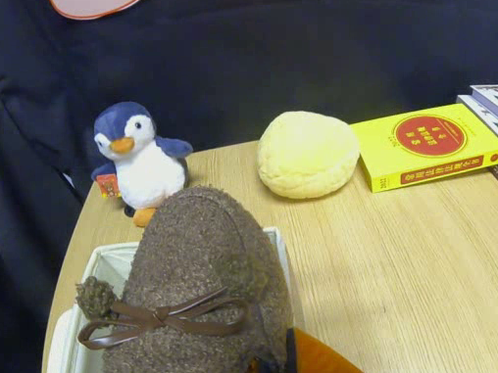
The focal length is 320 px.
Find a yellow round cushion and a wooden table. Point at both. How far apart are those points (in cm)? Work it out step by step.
Yellow round cushion: at (308, 154), depth: about 45.5 cm
Wooden table: at (476, 277), depth: about 37.5 cm
Offset in the image plane: about 30.5 cm
Depth offset = 45.5 - 37.5 = 8.0 cm
Straight-line distance = sqrt(offset in the image plane^2 + depth offset^2) = sqrt(30.5^2 + 8.0^2) = 31.5 cm
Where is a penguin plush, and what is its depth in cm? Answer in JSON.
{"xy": [138, 160], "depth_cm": 47.1}
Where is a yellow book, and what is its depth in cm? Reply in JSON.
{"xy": [427, 145], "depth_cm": 51.6}
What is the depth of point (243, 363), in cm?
10.3
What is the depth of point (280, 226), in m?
0.487
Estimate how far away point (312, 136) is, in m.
0.462
